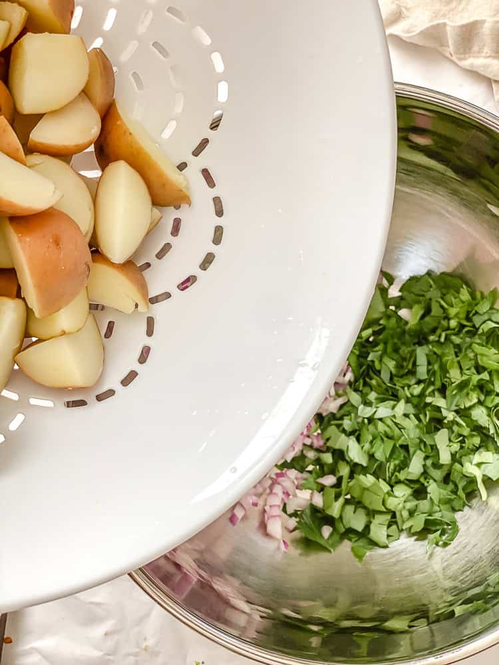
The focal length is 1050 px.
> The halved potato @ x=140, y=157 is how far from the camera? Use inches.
17.5in
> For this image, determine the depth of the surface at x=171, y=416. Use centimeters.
42.4cm
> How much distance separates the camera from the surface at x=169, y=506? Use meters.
0.395m
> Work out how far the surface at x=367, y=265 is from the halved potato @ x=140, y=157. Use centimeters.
11.4cm
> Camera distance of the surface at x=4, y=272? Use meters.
0.449m
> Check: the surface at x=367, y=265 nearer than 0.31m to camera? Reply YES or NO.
NO
